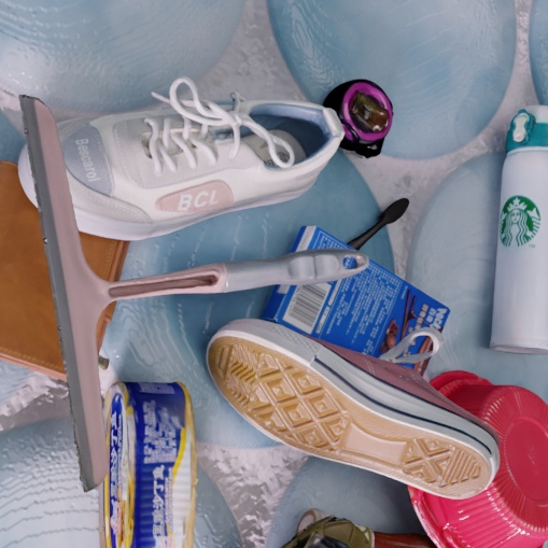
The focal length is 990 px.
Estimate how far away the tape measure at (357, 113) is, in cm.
82.2
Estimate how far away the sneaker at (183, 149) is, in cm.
70.3
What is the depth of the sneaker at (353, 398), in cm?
77.5
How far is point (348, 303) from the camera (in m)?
0.81
